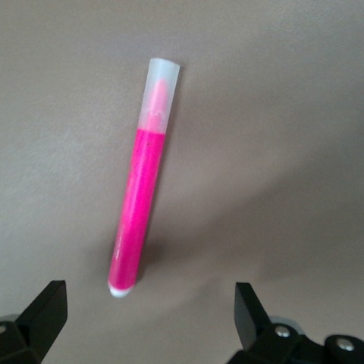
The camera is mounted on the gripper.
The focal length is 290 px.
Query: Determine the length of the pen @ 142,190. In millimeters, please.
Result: The span of the pen @ 142,190 along its longest direction is 133 millimeters.
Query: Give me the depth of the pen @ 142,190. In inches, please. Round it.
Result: The pen @ 142,190 has a depth from the camera of 6 inches.
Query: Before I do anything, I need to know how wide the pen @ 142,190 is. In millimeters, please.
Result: The physical width of the pen @ 142,190 comes out to 16 millimeters.
